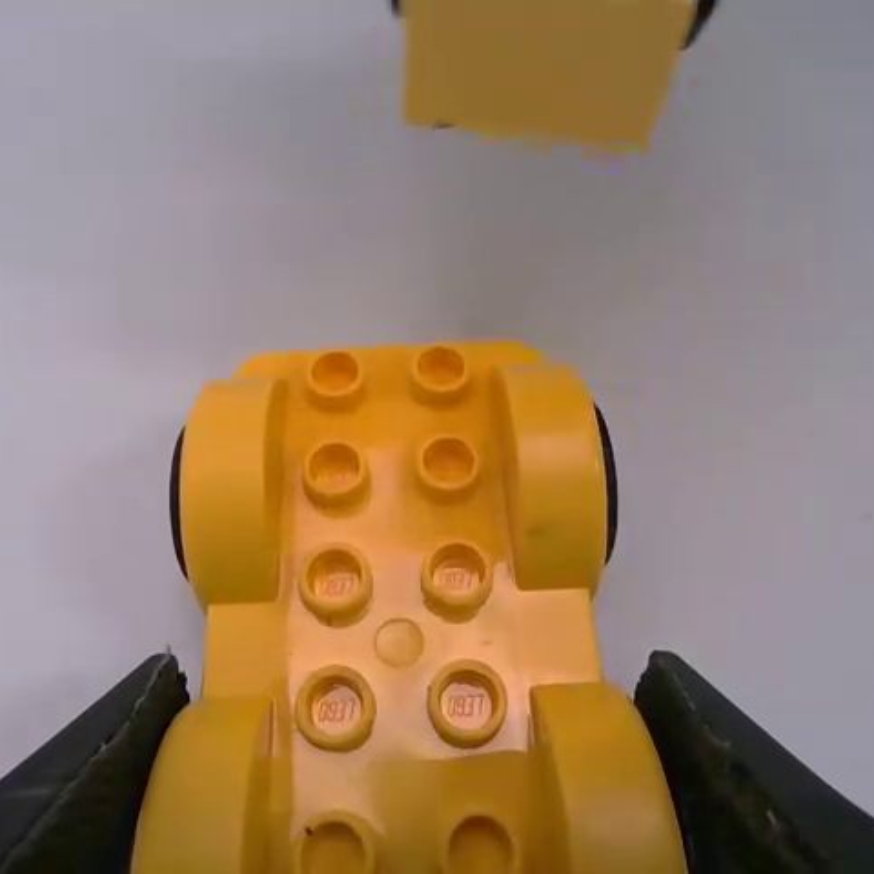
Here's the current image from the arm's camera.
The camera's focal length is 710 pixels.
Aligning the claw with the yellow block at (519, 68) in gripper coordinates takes 1.5 centimeters to the right and 7.6 centimeters up.
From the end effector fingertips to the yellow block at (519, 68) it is 8.2 centimeters.
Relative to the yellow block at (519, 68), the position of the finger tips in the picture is lower.
